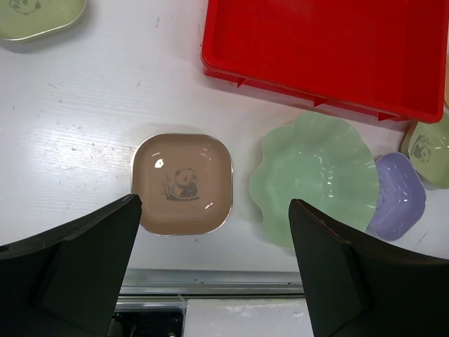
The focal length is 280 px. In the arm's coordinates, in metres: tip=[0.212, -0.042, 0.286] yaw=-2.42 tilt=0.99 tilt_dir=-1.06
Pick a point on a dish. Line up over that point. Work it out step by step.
Dish: at (318, 161)
Going straight down, the gripper lands at: (166, 195)
Error right in the image ≈ 0.266 m
Error up in the image ≈ 0.060 m
Image right, in the arm's axes = (cos(yaw), sin(yaw)) = (cos(-2.42), sin(-2.42)) = (-0.751, -0.661)
Image up, in the arm's axes = (-sin(yaw), cos(yaw)) = (0.661, -0.751)
Move = error right × image right + error up × image up = 0.266 × (-0.751, -0.661) + 0.060 × (0.661, -0.751) = (-0.160, -0.221) m
Goal = tip + move = (0.212, -0.042) + (-0.160, -0.221) = (0.052, -0.263) m
Length of the move = √((-0.160)² + (-0.221)²) = 0.273 m
Already lined up (within 0.02 m)? 0.273 ≥ 0.02, so no
